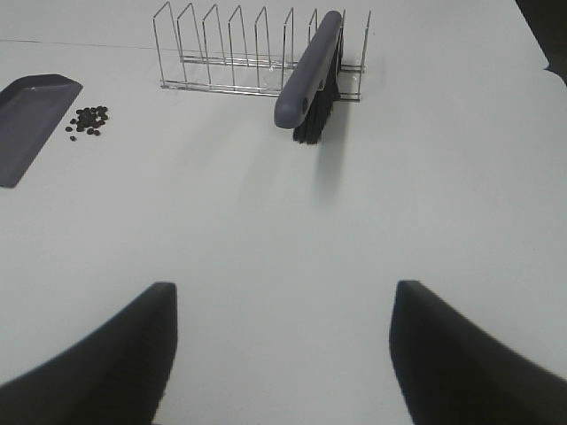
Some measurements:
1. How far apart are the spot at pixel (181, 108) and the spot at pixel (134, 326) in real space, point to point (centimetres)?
56.2 cm
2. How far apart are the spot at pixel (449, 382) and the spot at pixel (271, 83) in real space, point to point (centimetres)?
61.7 cm
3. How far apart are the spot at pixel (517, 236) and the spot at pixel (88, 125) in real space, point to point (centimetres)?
53.3 cm
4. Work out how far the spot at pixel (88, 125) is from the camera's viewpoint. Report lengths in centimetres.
59.2 cm
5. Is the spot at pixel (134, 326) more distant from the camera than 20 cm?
No
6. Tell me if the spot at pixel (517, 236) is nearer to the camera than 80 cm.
Yes
